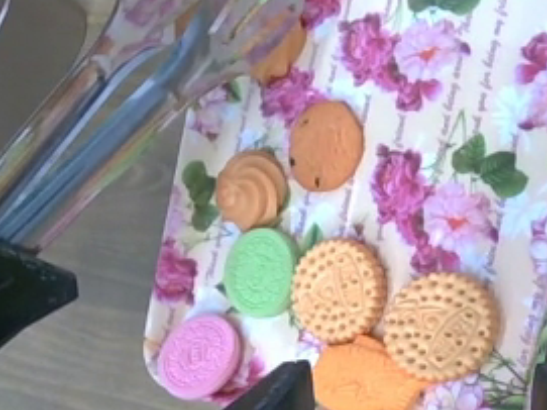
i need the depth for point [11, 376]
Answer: About 51 cm from the camera.
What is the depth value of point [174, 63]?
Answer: 35 cm.
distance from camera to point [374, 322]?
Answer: Roughly 35 cm from the viewpoint.
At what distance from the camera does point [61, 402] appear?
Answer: It's roughly 48 cm from the lens.
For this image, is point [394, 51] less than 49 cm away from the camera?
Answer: yes
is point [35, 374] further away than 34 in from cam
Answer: no
